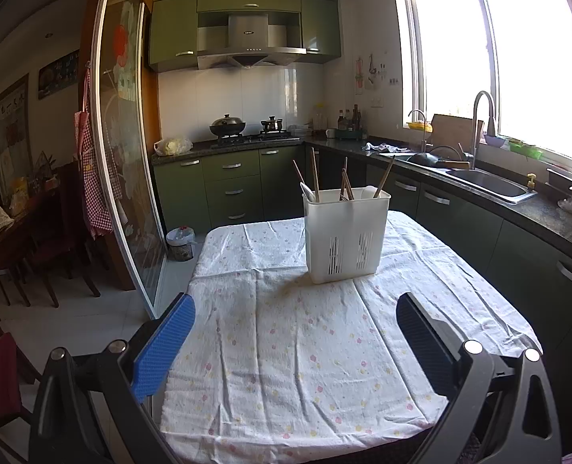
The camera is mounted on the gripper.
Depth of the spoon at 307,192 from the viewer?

approximately 0.385 meters

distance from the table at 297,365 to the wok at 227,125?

approximately 1.999 meters

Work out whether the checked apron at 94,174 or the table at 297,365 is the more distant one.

the checked apron

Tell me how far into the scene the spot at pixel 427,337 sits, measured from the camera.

approximately 0.078 meters

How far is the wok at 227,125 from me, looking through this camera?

approximately 1.896 meters

